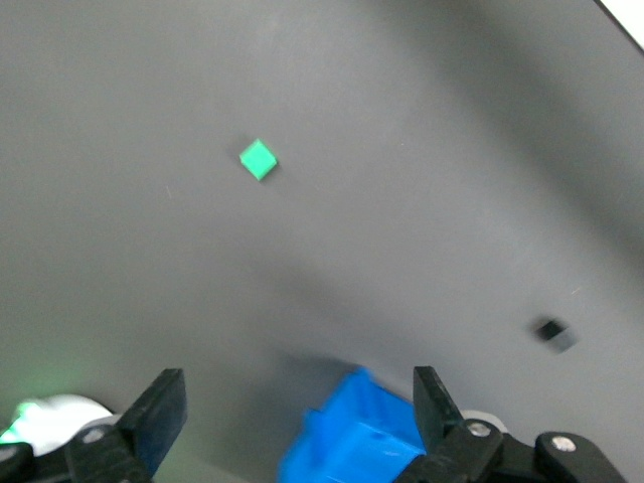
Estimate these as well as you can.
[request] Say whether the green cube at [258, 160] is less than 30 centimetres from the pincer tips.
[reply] No
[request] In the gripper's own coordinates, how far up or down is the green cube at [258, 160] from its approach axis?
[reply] 14.7 centimetres up
